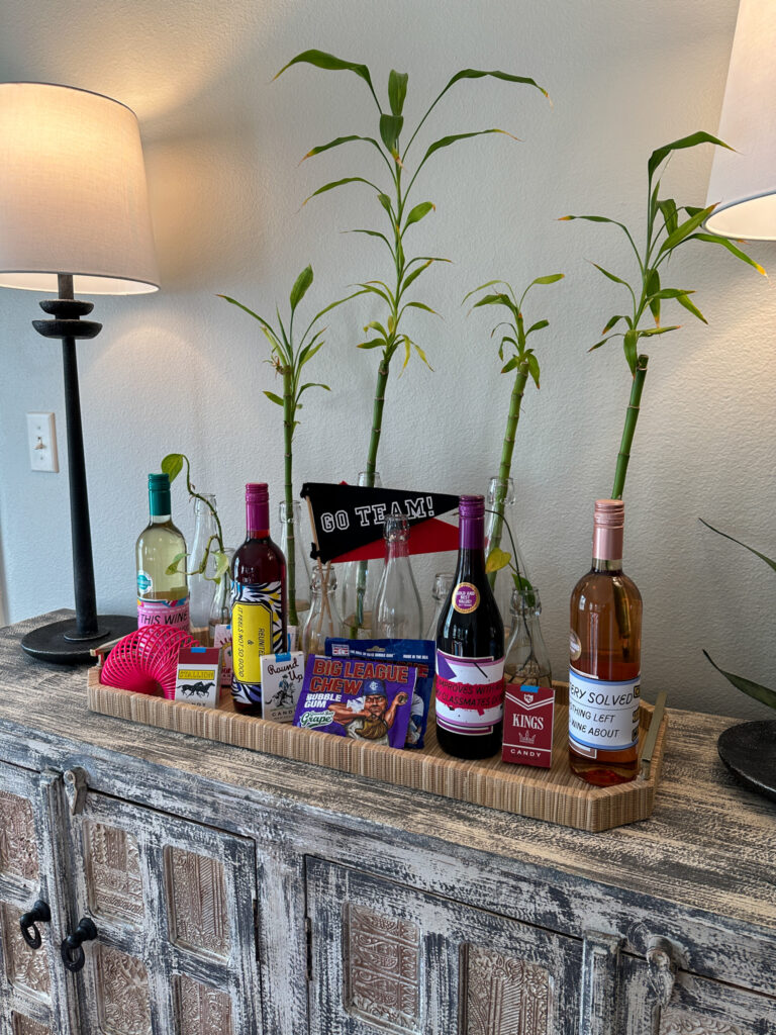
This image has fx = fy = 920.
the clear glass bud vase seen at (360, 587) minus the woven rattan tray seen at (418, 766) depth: 267 mm
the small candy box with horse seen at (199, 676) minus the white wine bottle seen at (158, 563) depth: -190 mm
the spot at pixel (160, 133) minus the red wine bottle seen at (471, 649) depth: 488 mm
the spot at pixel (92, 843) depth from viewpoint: 1131 mm
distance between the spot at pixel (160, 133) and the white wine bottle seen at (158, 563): 714 mm
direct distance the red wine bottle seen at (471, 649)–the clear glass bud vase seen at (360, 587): 275 mm
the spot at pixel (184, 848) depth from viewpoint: 1057 mm
